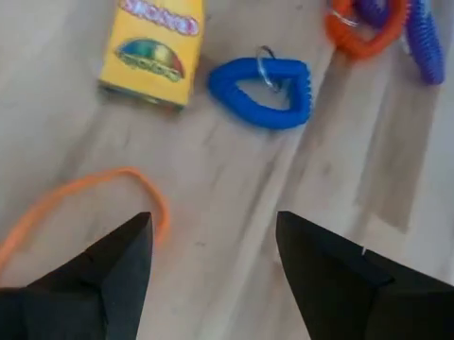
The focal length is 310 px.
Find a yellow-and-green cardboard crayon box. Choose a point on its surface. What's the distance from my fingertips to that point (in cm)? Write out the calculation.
Where the fingertips would meet: pixel (222, 221), depth ≈ 10.9 cm
Yellow-and-green cardboard crayon box: pixel (152, 52), depth ≈ 12.6 cm
Ahead = object depth − fingertip depth = 12.6 − 10.9 = 1.7 cm
Right of the fingertips ≈ -2.7 cm
Down from the fingertips ≈ -6.7 cm
Total distance = √(ahead² + right² + down²) = √(1.7² + (-2.7)² + (-6.7)²) = 7.4 cm
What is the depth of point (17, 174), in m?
0.115
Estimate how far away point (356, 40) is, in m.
0.179
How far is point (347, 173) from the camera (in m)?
0.170
